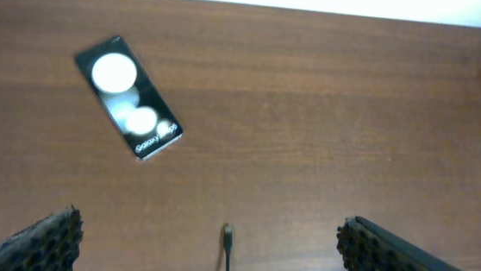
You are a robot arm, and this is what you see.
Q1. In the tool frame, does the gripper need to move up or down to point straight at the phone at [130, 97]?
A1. Down

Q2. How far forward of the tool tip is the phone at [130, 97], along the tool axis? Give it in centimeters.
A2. Approximately 27.8 cm

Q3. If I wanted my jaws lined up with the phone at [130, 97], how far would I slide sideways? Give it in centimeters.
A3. Left by 11.3 cm

